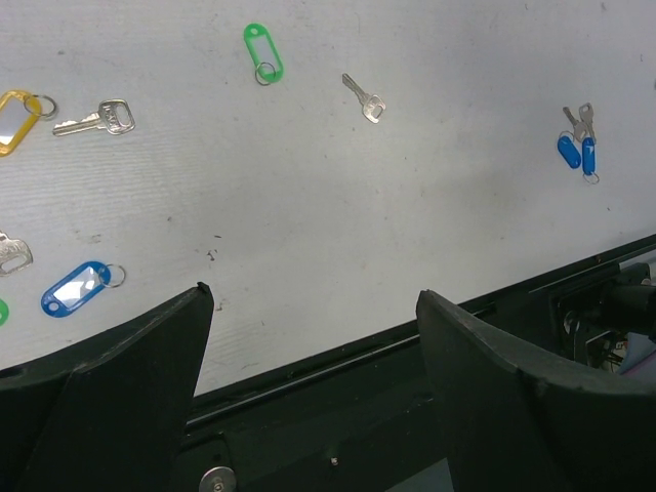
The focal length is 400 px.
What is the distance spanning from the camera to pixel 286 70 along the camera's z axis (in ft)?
1.12

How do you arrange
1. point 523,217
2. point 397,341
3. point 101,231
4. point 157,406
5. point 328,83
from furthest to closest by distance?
point 523,217, point 397,341, point 328,83, point 101,231, point 157,406

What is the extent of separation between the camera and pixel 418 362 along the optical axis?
0.41 metres

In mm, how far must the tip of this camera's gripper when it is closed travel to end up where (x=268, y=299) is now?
200

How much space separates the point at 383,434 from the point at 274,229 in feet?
0.75

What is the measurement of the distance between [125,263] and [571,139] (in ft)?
1.70

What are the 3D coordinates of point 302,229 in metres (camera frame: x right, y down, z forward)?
(-0.020, -0.019, 0.354)

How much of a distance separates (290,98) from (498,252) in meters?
0.28

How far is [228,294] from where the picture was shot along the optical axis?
0.33 m

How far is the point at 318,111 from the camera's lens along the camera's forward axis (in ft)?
1.17

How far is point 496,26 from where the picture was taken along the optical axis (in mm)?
439

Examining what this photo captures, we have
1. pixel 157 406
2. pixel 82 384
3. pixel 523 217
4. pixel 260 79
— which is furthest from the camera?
pixel 523 217

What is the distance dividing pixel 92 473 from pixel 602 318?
23.36 inches

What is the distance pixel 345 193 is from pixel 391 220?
0.180 feet

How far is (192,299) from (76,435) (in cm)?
6.1

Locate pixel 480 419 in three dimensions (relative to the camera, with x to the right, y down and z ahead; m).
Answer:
(0.034, 0.037, 0.088)

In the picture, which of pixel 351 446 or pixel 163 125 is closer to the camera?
pixel 163 125

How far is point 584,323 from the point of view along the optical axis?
1.648ft

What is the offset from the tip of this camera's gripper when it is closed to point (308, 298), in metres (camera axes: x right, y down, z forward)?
(-0.011, 0.026, 0.209)

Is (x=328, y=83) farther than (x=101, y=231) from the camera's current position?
Yes

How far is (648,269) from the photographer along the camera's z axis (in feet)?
1.85

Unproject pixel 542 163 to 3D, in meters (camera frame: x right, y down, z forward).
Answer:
(0.259, -0.104, 0.478)

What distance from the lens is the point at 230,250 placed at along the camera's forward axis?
1.076ft

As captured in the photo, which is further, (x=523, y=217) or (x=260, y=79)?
(x=523, y=217)

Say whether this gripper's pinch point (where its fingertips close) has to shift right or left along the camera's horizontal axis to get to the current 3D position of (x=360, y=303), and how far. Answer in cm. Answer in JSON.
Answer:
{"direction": "right", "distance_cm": 3.7}

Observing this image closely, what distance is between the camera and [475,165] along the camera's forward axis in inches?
17.06

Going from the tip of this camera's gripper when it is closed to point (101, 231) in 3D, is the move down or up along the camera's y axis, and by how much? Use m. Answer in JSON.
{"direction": "up", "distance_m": 0.031}
